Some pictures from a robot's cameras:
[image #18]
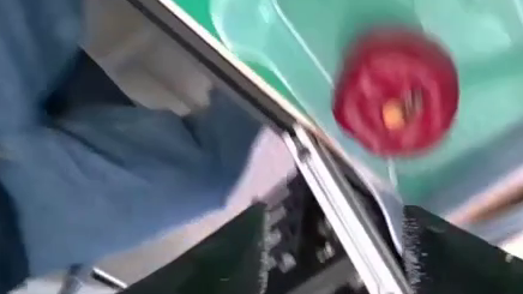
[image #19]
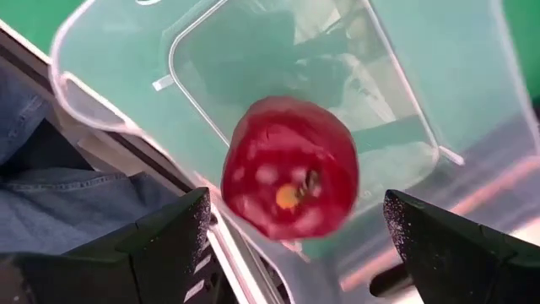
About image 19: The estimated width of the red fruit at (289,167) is six centimetres.
